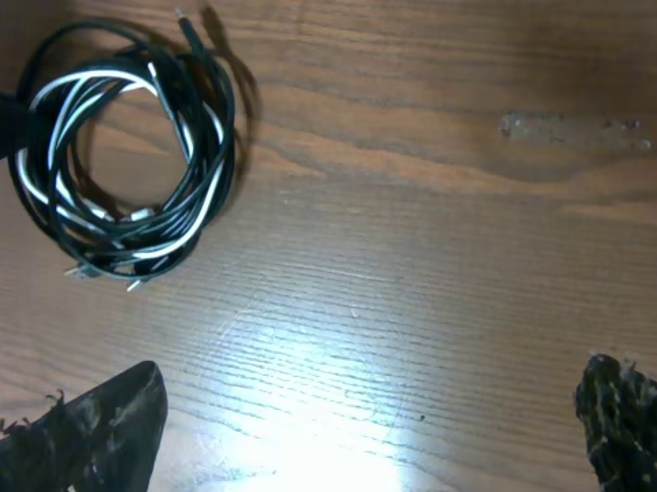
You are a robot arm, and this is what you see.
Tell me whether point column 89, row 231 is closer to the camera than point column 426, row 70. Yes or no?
no

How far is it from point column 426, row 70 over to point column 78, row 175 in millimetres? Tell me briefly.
Just about 238mm.

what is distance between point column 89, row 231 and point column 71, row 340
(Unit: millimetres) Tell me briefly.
Best guess: 82mm.

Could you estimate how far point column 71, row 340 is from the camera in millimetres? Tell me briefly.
Around 321mm.

